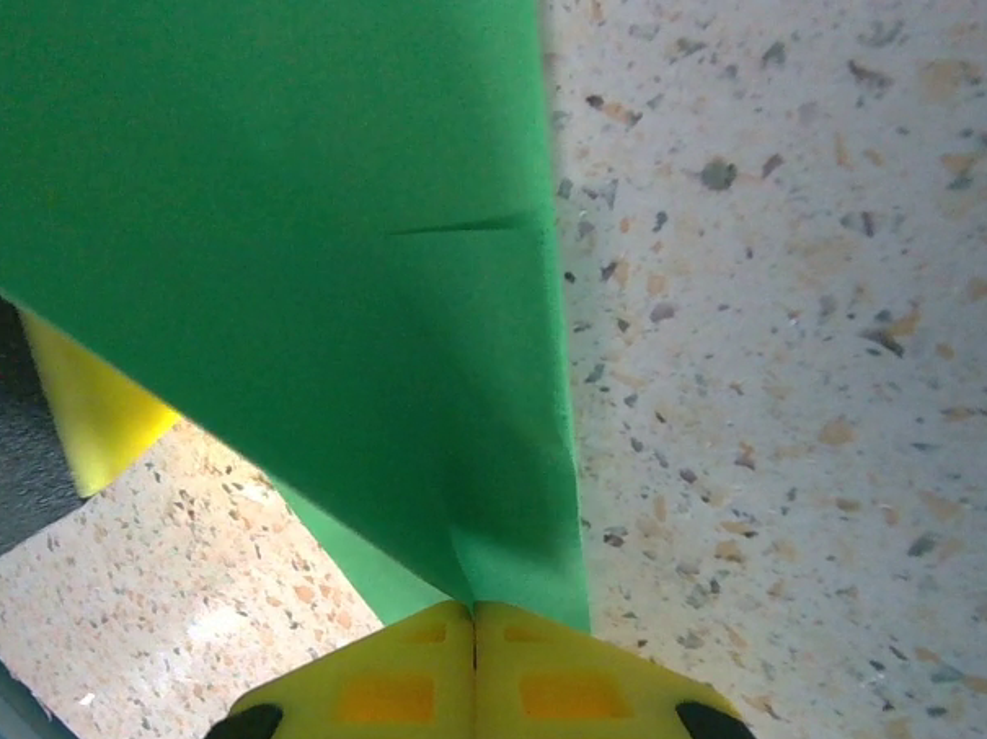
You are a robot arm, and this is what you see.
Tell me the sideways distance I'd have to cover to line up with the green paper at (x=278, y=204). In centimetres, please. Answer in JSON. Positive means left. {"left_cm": 2.7}
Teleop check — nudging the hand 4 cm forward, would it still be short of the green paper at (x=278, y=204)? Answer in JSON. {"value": false}
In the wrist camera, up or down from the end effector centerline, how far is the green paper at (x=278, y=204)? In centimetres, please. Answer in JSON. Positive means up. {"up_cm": 5.7}
